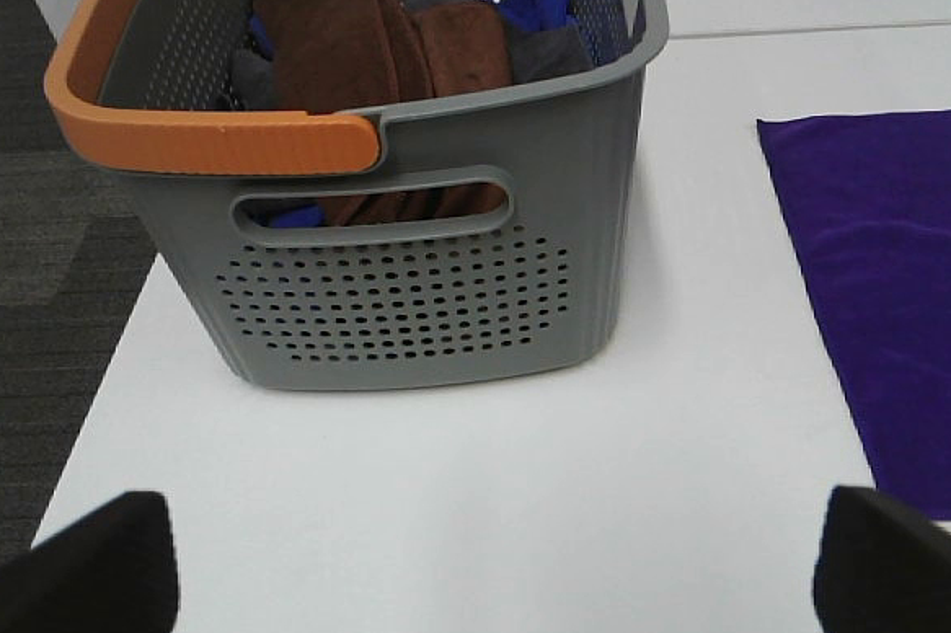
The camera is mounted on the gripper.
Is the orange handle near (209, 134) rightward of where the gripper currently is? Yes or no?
no
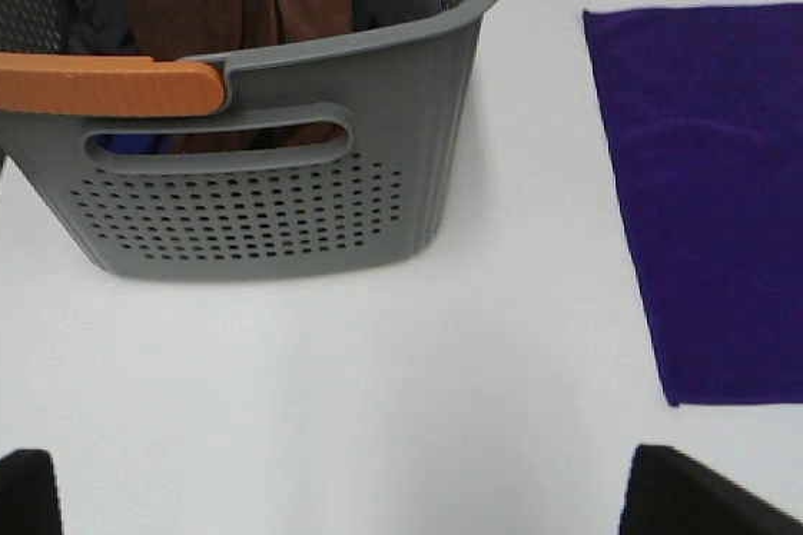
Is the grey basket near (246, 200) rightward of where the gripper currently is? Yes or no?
no
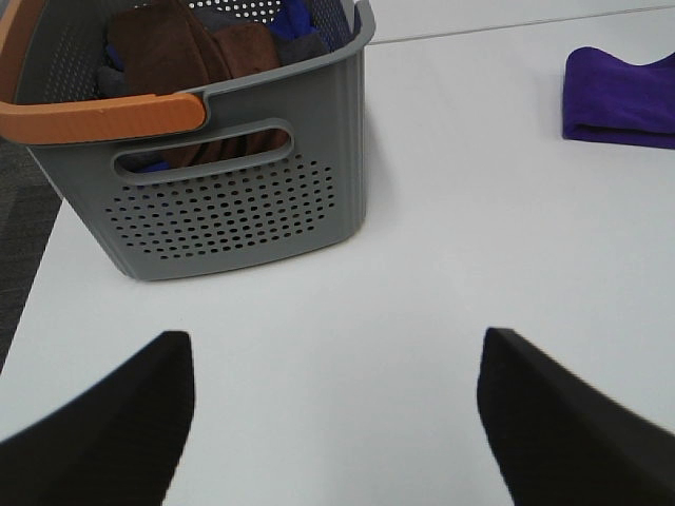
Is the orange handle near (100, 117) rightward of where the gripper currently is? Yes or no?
no
